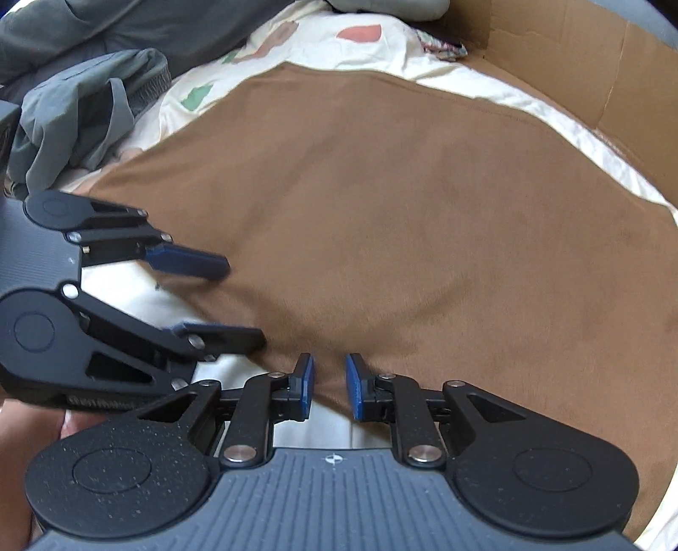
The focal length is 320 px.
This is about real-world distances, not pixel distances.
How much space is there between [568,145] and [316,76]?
0.316 meters

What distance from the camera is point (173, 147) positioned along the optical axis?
30.1cm

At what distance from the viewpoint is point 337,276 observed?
190 millimetres

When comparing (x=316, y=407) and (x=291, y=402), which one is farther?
(x=316, y=407)

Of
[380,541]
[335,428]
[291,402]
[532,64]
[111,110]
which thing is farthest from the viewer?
[532,64]

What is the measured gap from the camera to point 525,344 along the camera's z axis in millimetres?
156

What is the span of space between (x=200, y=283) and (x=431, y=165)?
0.199 meters

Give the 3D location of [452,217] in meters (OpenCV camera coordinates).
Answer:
(0.082, -0.049, 0.208)

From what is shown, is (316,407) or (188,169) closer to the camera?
(316,407)

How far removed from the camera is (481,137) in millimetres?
255

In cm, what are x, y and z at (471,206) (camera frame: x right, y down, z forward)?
(9.9, -6.0, 21.2)

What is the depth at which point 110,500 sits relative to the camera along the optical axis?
3.4 centimetres

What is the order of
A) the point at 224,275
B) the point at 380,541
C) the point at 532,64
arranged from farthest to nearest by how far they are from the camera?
the point at 532,64
the point at 224,275
the point at 380,541

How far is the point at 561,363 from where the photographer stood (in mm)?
147

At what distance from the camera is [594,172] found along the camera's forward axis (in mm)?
223

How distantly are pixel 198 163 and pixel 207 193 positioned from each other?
2.28 inches

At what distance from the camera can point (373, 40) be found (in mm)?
386

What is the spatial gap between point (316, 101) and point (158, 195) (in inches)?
7.88

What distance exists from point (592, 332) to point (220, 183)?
0.311 metres

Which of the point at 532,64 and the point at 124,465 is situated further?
the point at 532,64

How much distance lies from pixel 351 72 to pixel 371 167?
199mm

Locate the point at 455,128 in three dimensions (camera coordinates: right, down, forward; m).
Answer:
(0.116, -0.155, 0.266)

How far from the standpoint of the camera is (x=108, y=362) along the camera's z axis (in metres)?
0.079
